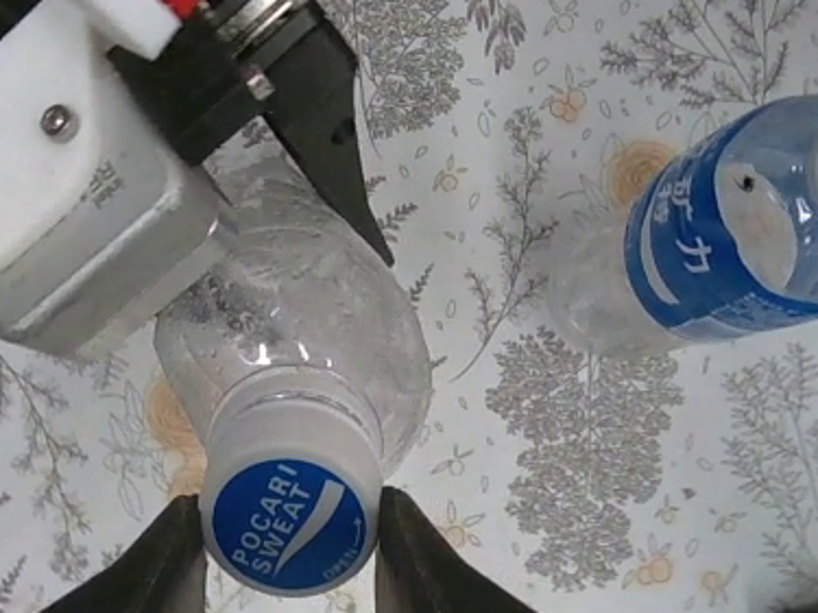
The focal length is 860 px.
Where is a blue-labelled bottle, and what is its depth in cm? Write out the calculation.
Position in the image: (766, 230)
Opposite edges: (751, 114), (803, 322)
Size in pixels = sqrt((803 - 751)**2 + (322 - 114)**2) = 214 px
Real size ~ 5.9 cm
Distance from the camera = focal length * real size / size in pixels = 860 * 5.9 / 214 = 23.7 cm
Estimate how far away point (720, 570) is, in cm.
39.1
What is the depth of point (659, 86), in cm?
39.9
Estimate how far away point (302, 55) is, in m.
0.182
